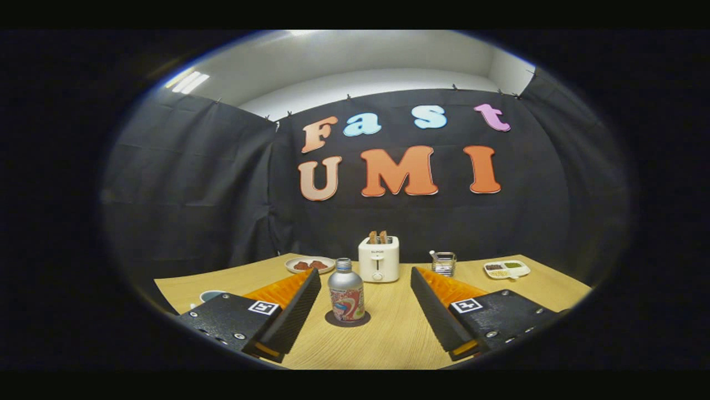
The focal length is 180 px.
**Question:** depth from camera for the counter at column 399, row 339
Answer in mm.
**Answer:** 233

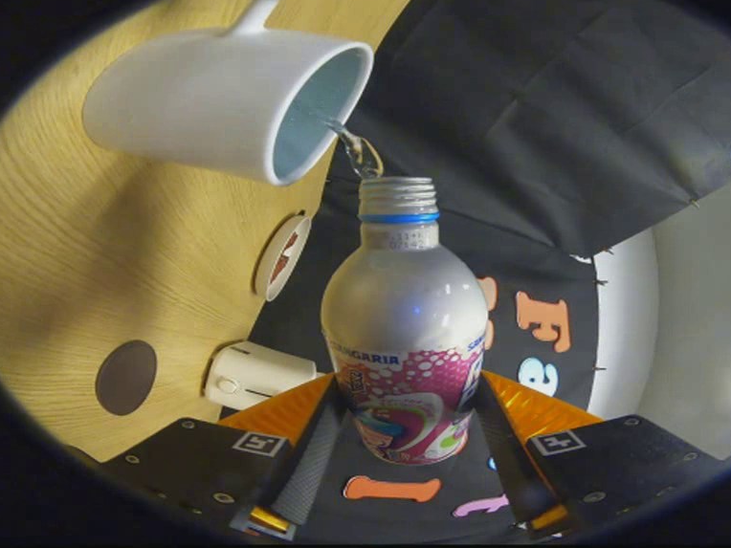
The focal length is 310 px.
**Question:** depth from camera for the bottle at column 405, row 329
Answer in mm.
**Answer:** 96

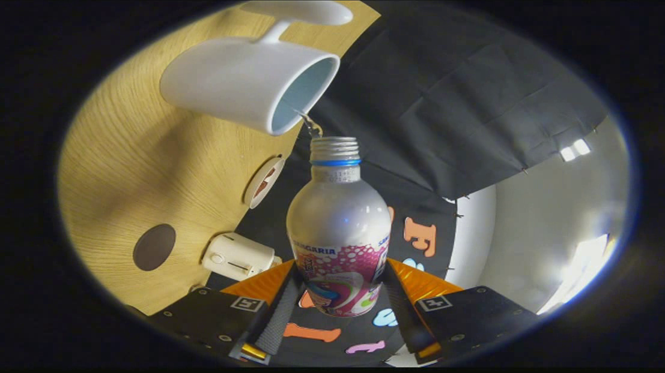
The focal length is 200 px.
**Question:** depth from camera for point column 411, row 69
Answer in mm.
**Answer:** 563

